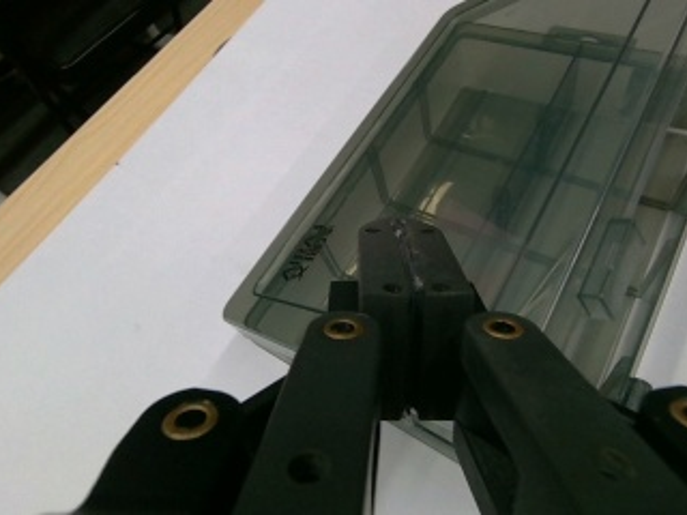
Of the spot at (211, 101) and the spot at (370, 331), the shallower in depth is the spot at (370, 331).
From the camera's viewpoint, the closer of the spot at (318, 230) and the spot at (213, 322) is the spot at (318, 230).
The range from the camera to the spot at (376, 325) is 7.6 centimetres.
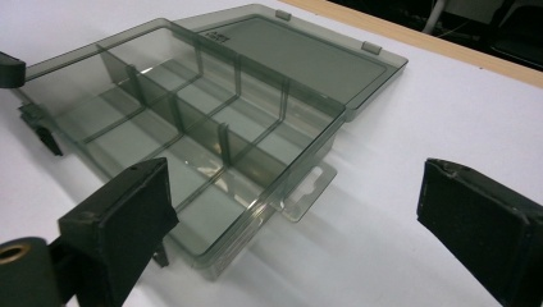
Of the spot at (439, 68) and the spot at (290, 155), the shallower in depth is the spot at (290, 155).
From the camera's viewpoint, the closer of the spot at (128, 248) and the spot at (328, 288) is the spot at (128, 248).
The range from the camera to the spot at (518, 138) is 22.4 centimetres.
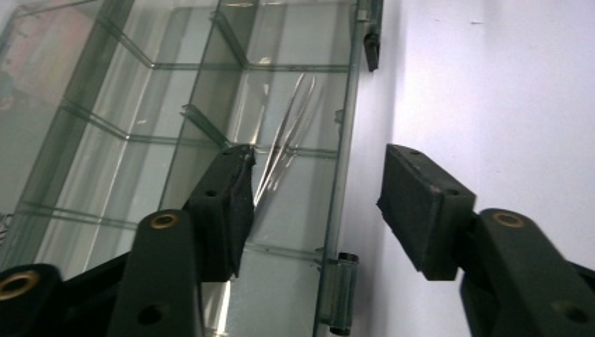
Of the spot at (20, 37) and the spot at (431, 238), the shallower in depth is the spot at (431, 238).
From the camera's viewpoint, the closer of the spot at (282, 38) and the spot at (23, 245) is the spot at (23, 245).
The range from the camera to the spot at (316, 27) is 17.3 centimetres.
